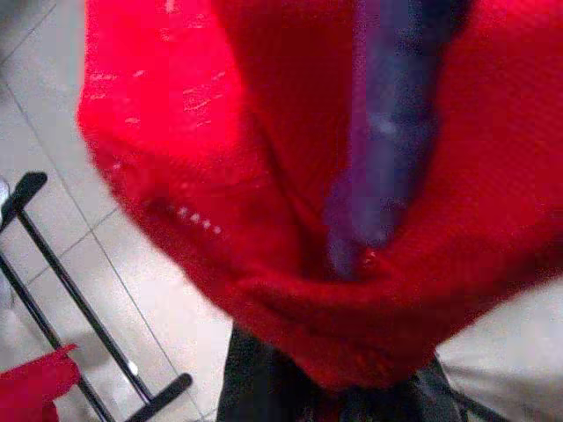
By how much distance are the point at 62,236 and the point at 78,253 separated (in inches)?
2.41

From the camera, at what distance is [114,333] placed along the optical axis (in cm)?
85.6

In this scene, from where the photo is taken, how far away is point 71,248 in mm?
868

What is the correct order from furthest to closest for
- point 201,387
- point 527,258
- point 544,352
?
point 201,387
point 544,352
point 527,258

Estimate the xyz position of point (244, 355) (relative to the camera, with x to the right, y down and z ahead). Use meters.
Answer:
(-0.007, 0.027, 0.064)

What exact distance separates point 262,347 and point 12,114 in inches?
43.29

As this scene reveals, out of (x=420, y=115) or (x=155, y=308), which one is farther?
(x=155, y=308)

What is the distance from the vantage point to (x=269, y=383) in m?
0.06

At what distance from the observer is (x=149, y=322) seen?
837 mm

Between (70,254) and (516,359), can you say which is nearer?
(516,359)

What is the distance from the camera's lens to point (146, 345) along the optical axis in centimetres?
84.2

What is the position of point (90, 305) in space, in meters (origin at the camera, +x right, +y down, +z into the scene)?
(-0.475, 0.235, 0.866)

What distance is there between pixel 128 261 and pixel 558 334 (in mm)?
898

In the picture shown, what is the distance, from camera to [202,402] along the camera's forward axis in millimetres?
823

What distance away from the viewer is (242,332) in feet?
0.23

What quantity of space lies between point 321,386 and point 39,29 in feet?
3.62

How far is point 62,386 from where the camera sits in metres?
0.69

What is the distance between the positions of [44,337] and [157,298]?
13.04 inches

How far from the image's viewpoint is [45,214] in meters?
0.88

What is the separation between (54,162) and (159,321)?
0.47 meters

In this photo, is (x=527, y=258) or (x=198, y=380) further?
(x=198, y=380)

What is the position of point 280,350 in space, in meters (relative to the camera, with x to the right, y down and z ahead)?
(0.000, 0.024, 0.060)

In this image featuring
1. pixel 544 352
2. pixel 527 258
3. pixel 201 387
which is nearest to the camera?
pixel 527 258
